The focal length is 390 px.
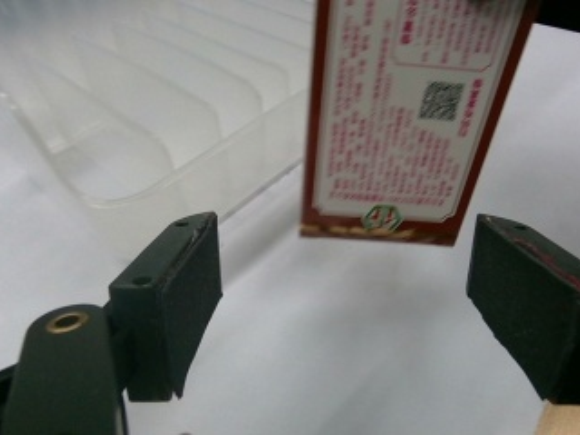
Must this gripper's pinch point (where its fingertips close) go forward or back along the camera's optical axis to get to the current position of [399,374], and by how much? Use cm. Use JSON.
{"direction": "forward", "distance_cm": 4.3}

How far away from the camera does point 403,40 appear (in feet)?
0.340

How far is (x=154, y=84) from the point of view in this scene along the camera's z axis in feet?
0.649

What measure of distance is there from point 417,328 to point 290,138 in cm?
11.7

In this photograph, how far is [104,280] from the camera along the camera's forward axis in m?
0.187

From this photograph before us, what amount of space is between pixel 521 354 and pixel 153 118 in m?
0.191

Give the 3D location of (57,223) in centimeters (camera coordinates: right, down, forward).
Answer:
(-12.4, 0.3, 21.3)

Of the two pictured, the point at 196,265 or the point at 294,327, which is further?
the point at 294,327

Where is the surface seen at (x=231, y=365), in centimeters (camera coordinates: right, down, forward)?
(-2.3, 5.9, 15.9)

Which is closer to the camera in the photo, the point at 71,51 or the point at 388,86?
the point at 388,86

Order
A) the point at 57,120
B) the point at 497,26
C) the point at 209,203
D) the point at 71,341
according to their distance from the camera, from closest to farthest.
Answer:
the point at 71,341 < the point at 497,26 < the point at 209,203 < the point at 57,120

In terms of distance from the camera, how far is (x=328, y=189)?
0.129 m

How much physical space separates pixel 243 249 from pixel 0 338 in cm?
10.9

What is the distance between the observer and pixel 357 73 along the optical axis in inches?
4.30

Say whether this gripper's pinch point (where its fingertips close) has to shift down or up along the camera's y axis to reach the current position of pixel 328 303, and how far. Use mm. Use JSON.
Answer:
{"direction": "down", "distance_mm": 33}

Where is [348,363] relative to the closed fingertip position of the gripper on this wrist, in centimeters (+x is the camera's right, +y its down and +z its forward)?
(0.9, 5.3, 4.6)

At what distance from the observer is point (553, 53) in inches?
14.18

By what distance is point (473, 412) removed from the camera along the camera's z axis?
145mm

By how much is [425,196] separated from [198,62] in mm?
148

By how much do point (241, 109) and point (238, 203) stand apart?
0.049m

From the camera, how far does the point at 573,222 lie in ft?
0.694

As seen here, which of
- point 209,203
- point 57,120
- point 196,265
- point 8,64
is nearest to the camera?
point 196,265

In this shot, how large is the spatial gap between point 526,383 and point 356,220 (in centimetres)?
9.9

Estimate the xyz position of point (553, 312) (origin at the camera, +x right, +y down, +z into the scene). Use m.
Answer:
(0.048, 0.017, 0.068)

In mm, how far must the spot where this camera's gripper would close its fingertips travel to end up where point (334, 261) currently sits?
83

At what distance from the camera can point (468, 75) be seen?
10.7 cm
